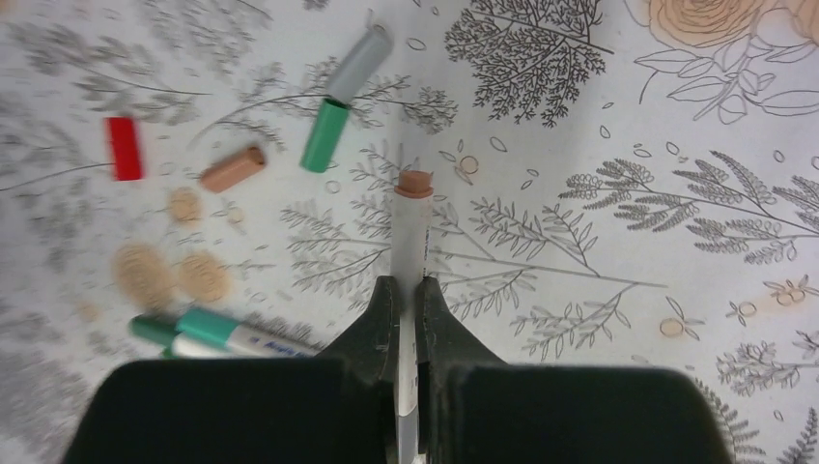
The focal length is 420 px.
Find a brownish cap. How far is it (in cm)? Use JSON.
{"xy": [413, 188], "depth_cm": 12.9}
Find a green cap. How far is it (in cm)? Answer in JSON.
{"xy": [331, 120], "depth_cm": 17.2}
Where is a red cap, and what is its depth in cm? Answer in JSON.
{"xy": [124, 140], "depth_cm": 20.2}
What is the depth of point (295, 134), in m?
0.19
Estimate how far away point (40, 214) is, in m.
0.24
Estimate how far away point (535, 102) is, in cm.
16.1
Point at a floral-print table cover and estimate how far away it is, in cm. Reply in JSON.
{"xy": [607, 121], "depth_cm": 15.7}
